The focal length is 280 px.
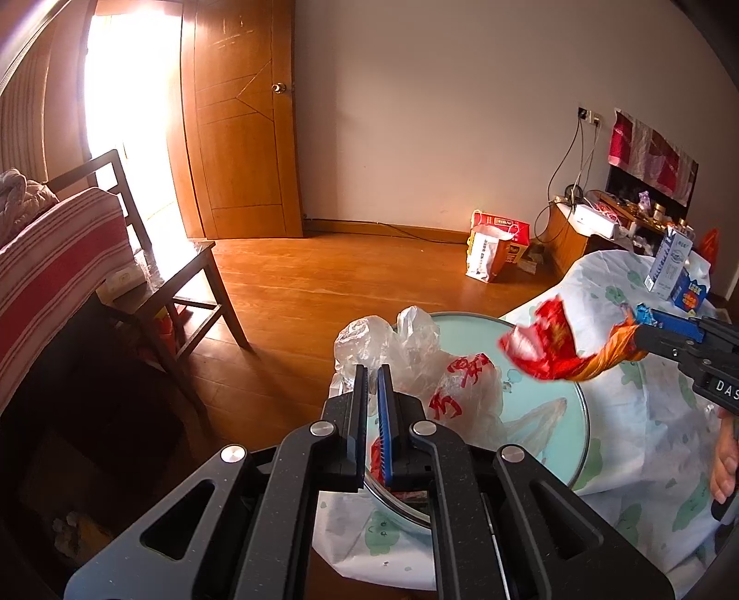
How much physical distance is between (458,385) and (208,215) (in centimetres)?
210.0

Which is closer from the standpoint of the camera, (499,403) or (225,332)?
(499,403)

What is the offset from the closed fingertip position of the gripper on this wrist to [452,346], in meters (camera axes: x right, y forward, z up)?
(0.092, 0.175, -0.013)

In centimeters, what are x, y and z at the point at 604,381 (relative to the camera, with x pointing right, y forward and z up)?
(24.4, 21.4, -8.2)

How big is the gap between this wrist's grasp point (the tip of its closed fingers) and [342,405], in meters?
0.037

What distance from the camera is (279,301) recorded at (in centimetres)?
128.5

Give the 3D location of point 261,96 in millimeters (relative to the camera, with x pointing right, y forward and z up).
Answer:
(-609, 1201, 1165)

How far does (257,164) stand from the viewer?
147.5 centimetres

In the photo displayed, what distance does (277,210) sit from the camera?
5.445ft

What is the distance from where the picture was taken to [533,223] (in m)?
1.581

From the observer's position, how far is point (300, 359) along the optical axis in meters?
1.020

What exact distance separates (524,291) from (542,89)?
3.964ft

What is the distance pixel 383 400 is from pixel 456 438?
0.031 metres

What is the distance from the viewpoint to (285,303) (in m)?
1.273

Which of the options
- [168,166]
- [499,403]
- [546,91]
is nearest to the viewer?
[499,403]

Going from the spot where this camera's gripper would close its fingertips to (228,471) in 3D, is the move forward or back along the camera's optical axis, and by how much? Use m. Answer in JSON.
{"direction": "back", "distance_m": 0.074}

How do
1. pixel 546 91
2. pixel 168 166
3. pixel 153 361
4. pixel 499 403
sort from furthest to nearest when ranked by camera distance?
pixel 168 166, pixel 546 91, pixel 153 361, pixel 499 403

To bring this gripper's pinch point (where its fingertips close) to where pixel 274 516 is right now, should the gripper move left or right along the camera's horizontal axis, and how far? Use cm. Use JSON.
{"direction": "left", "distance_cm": 2.0}

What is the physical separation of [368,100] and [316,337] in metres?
1.300

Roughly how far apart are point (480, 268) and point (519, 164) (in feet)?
2.355

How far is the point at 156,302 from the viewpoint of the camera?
0.597 m

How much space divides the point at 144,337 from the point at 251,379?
1.431 ft

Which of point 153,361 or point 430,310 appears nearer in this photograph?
point 153,361

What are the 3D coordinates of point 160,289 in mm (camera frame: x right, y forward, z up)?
(-557, 608, 37)

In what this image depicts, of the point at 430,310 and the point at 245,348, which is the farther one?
the point at 430,310

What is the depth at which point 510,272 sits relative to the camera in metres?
1.504

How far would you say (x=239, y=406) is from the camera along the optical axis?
842mm
